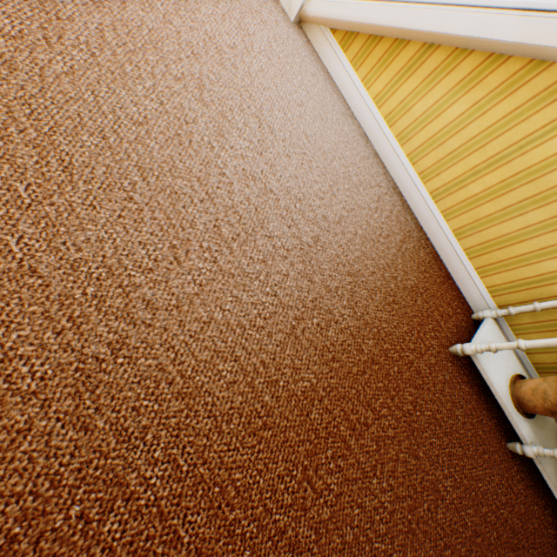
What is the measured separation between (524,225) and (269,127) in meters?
1.69

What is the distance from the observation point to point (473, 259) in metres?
2.02

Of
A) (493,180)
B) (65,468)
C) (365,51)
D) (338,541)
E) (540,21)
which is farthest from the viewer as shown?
(365,51)

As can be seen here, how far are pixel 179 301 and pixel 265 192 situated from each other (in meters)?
0.76

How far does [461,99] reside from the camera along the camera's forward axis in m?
1.69

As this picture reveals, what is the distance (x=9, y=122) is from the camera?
1.03 meters

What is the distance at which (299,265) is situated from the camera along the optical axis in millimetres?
1487

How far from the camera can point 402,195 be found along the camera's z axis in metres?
2.18

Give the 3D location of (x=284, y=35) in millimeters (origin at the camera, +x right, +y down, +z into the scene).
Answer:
(42, -1788, 2047)

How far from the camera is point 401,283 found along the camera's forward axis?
6.08 feet

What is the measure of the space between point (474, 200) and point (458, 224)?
19cm

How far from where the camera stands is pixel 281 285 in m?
1.39

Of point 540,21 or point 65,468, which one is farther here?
point 540,21

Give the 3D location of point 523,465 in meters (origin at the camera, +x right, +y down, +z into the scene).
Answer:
(1.68, 1.28, 1.91)

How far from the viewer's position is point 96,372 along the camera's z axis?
94 cm

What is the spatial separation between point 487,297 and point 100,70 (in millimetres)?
2710

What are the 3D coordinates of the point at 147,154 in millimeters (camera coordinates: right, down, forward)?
(-591, -559, 1256)

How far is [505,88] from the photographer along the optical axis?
1539 millimetres

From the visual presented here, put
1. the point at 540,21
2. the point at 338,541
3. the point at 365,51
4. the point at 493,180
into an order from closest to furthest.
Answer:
the point at 338,541 → the point at 540,21 → the point at 493,180 → the point at 365,51

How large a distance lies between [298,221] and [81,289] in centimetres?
107

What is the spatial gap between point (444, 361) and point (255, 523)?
146 cm

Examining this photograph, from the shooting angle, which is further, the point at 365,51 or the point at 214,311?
the point at 365,51

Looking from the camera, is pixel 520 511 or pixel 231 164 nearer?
pixel 231 164
